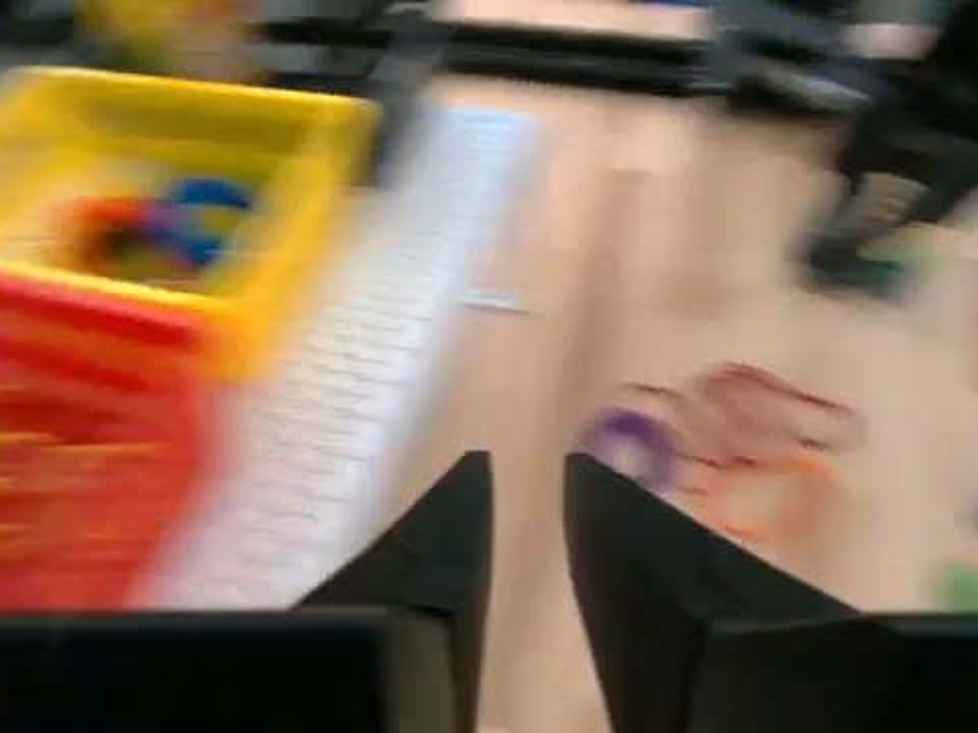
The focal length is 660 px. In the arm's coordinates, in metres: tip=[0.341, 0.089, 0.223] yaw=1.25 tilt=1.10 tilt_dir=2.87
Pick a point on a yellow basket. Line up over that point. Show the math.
Yellow basket: at (72, 133)
Going straight down, the gripper lands: below the image
Error right in the image ~ -0.190 m
Error up in the image ~ 0.212 m
Image right, in the arm's axes = (cos(yaw), sin(yaw)) = (cos(1.25), sin(1.25)) = (0.315, 0.949)
Image up, in the arm's axes = (-sin(yaw), cos(yaw)) = (-0.949, 0.315)
Move = error right * image right + error up * image up = -0.190 * (0.315, 0.949) + 0.212 * (-0.949, 0.315) = (-0.261, -0.114) m
New position = tip + move = (0.341, 0.089) + (-0.261, -0.114) = (0.080, -0.025) m
Length of the move = sqrt((-0.261)**2 + (-0.114)**2) = 0.285 m
Already lined up (within 0.02 m)? 0.285 >= 0.02, so no
